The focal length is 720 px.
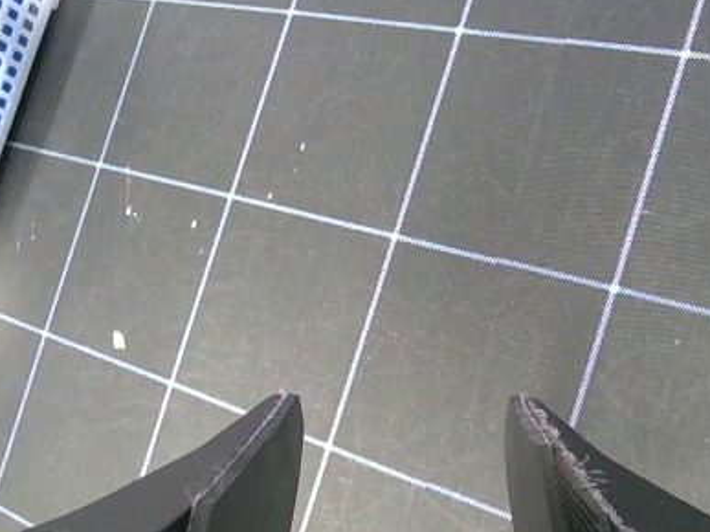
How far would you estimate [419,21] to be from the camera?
37.7 cm

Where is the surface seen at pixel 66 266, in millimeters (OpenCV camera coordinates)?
(-175, 1, 454)

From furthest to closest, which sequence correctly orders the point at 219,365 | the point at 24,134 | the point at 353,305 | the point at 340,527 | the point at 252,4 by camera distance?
the point at 24,134, the point at 252,4, the point at 219,365, the point at 353,305, the point at 340,527

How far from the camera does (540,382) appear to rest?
30.9 cm

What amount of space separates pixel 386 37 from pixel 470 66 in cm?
5.2

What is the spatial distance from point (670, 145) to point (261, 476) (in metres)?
0.26

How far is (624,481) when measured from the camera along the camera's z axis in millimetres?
94

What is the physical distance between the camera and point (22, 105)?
1.648ft

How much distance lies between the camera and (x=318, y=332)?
36.5 centimetres

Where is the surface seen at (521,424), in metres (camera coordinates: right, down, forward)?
(0.031, 0.030, 0.131)

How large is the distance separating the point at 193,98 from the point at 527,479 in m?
0.36

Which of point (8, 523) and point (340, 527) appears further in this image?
point (8, 523)

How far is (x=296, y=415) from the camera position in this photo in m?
0.14

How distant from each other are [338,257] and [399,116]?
0.254ft

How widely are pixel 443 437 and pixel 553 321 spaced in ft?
0.24

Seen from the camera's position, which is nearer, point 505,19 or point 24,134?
point 505,19

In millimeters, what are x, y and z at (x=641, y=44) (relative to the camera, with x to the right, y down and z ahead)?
(129, -99, 321)

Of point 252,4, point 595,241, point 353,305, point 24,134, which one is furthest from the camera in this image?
point 24,134

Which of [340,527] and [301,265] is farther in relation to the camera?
[301,265]

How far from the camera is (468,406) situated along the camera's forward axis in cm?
32.1

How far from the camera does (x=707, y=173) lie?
29.6 centimetres

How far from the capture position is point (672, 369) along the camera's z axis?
285mm

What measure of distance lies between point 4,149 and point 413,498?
36.3 centimetres
